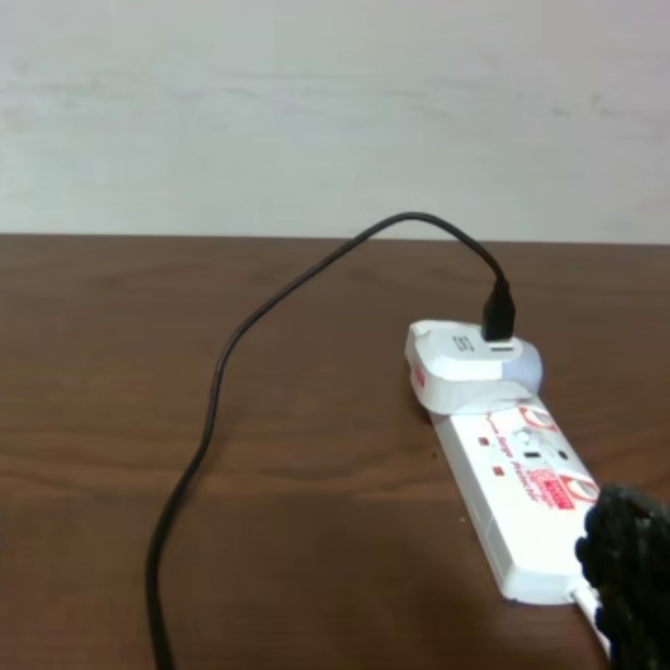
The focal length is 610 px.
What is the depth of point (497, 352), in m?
0.337
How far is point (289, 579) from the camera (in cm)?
27.7
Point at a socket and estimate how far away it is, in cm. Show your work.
Position in the image: (525, 488)
Edges: (472, 519), (586, 473)
Apparent span = √((586 − 472)² + (519 − 473)²) = 123 px
Actual span ≈ 6.4 cm
Depth = focal length × actual span / apparent span = 610 × 6.4 / 123 = 31.7 cm
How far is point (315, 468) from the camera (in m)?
0.339
